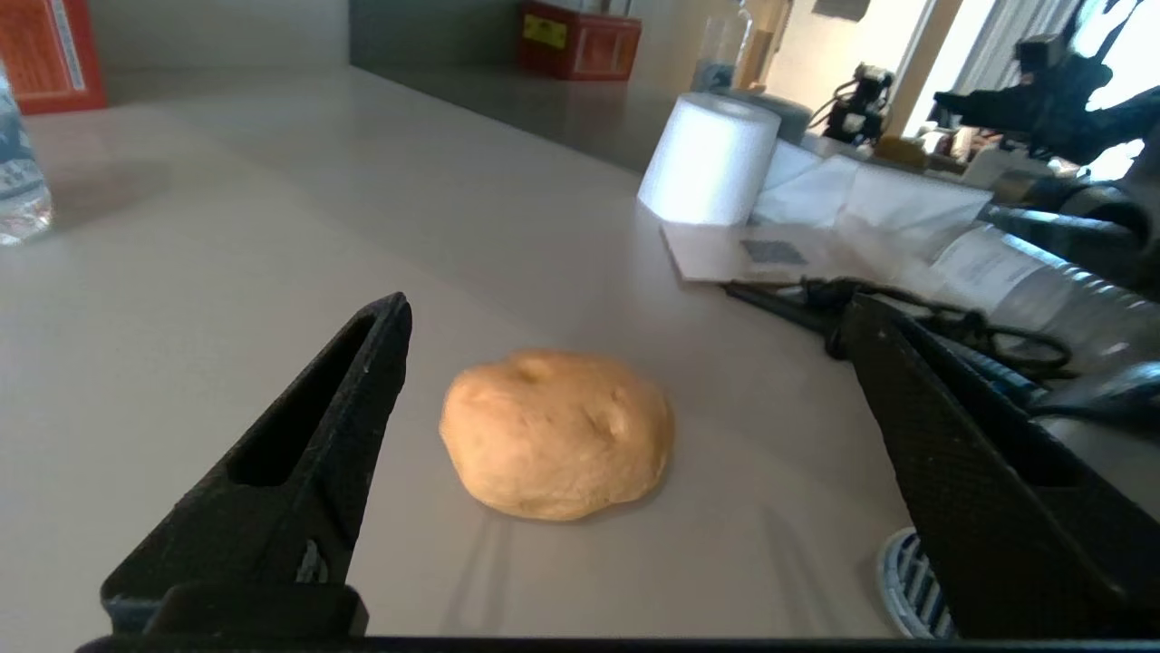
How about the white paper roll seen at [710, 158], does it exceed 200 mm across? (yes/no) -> no
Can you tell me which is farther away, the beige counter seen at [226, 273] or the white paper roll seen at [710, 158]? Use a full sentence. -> Depth comparison of the beige counter seen at [226, 273] and the white paper roll seen at [710, 158]: the farther is the white paper roll.
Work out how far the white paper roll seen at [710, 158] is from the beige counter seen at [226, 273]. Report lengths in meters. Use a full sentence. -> The vector from the white paper roll seen at [710, 158] to the beige counter seen at [226, 273] has a length of 0.352 m.
